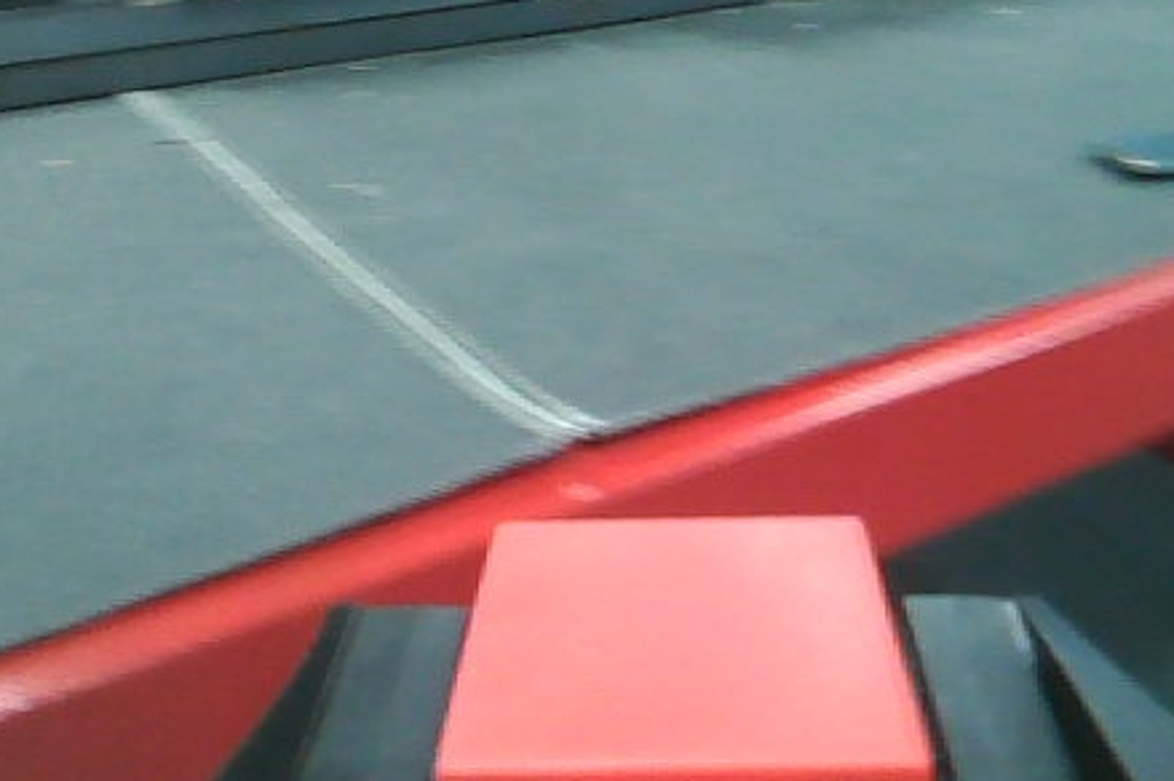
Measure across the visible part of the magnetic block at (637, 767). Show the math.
Real span ~ 3.3 cm
Edges: (439, 767), (931, 767)
Apparent span = 931 - 439 = 492 px
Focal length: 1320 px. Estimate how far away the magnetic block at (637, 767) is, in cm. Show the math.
Depth = focal length * real span / apparent span = 1320 * 3.3 / 492 = 8.9 cm
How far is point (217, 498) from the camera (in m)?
0.590
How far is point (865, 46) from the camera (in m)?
1.385
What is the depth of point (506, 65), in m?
1.396
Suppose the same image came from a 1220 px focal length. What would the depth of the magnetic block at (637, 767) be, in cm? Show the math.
Depth = focal length * real span / apparent span = 1220 * 3.3 / 492 = 8.2 cm
